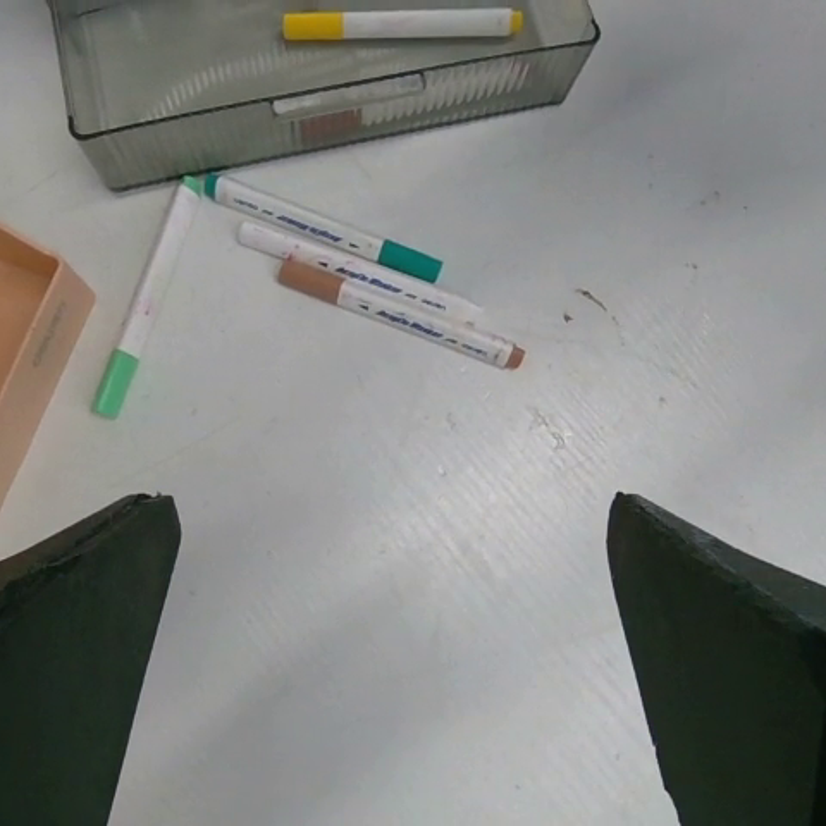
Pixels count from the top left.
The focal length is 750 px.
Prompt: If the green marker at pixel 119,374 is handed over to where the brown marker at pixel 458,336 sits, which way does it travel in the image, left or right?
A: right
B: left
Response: A

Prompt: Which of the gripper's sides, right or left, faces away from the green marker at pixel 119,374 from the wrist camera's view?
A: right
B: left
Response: A

